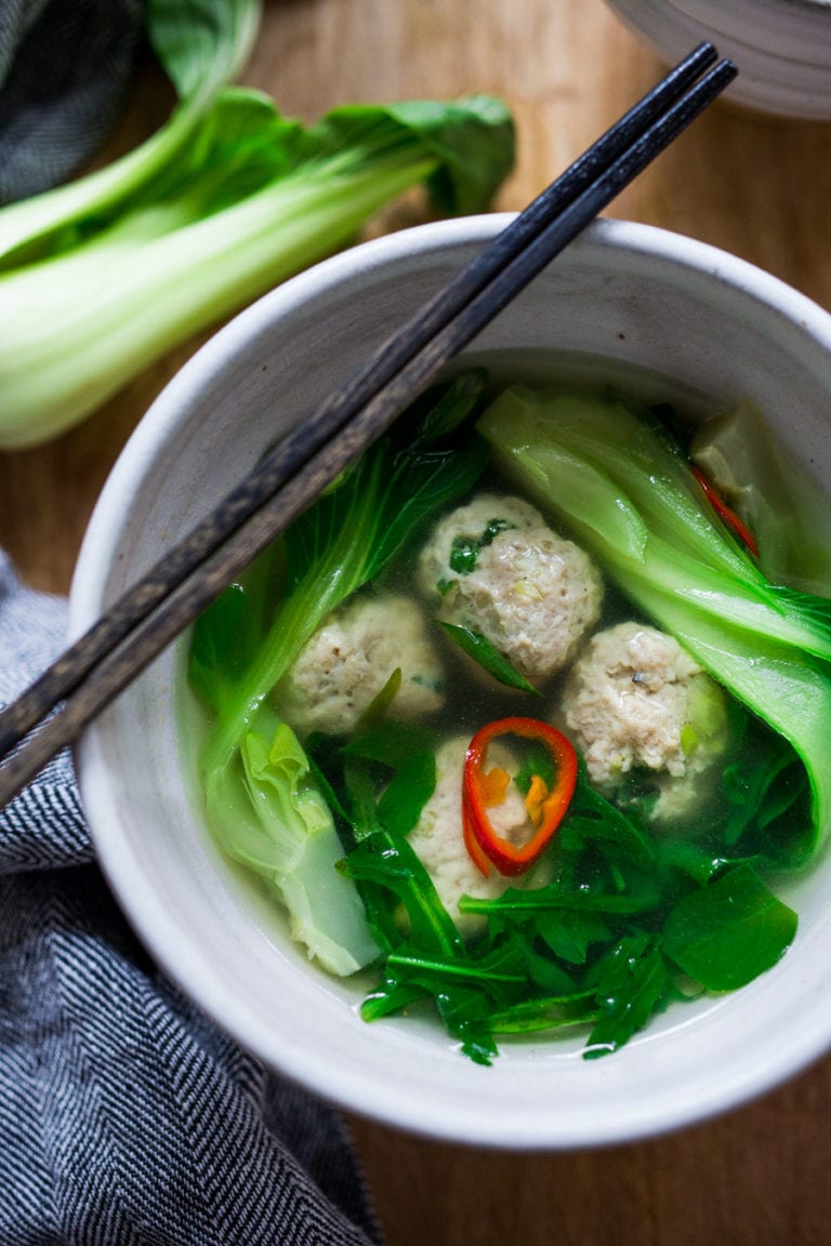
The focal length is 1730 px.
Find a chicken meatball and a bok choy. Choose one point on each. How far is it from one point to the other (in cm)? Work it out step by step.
Chicken meatball: pixel (647, 714), depth ≈ 33.2 cm
Bok choy: pixel (264, 650), depth ≈ 34.2 cm
Gap in the image plane ≈ 7.5 cm
Depth gap = 34.2 - 33.2 = 1.0 cm
Total distance = √(gap in the image plane² + depth gap²) = √(7.5² + 1.0²) = 7.6 cm
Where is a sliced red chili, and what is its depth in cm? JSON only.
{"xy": [536, 799], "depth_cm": 33.7}
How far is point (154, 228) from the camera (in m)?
0.397
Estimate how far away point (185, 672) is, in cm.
33.4
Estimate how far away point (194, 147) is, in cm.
39.1
